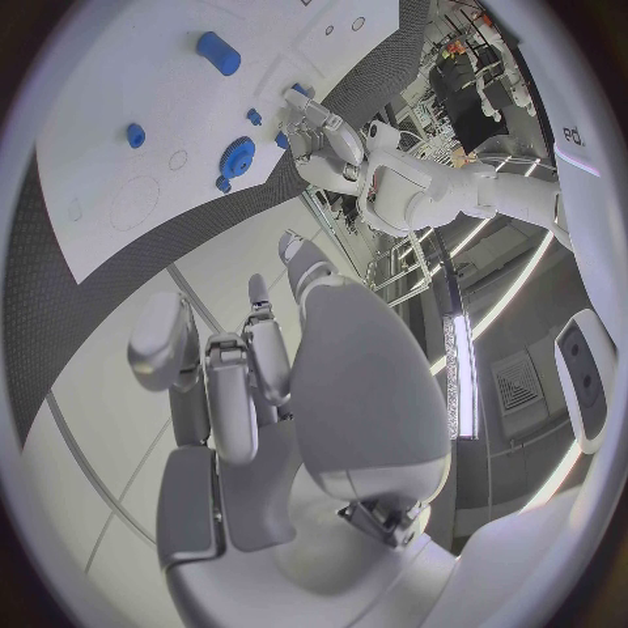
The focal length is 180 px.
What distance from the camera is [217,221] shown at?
1.269 ft

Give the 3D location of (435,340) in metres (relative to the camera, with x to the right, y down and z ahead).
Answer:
(1.885, 0.324, 2.249)

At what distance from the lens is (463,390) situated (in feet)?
1.519

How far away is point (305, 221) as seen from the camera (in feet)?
4.421

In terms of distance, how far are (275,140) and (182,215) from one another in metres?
0.204

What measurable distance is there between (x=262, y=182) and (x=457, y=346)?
2.545 feet

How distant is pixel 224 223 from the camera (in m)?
0.422

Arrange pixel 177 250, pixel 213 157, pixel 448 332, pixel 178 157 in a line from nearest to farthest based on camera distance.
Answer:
pixel 178 157, pixel 213 157, pixel 177 250, pixel 448 332

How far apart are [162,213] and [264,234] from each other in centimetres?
103.0

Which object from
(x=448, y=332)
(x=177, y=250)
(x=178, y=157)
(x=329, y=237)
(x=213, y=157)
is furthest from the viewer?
(x=329, y=237)

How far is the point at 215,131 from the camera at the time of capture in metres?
0.159

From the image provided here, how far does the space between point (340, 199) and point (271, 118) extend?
1.699 metres

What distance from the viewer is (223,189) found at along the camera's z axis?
252 mm

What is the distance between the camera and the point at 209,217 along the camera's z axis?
1.108ft

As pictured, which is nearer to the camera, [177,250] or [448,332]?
[177,250]

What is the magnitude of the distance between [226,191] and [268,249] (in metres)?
0.972

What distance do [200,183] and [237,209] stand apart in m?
0.213

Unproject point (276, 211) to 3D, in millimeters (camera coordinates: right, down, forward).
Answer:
(-233, -596, 1196)

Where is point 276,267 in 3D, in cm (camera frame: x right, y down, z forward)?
(-23.0, -26.6, 124.8)

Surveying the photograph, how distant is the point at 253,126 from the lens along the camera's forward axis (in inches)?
7.96

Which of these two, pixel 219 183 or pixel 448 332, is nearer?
pixel 219 183

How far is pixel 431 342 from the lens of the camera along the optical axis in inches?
90.41
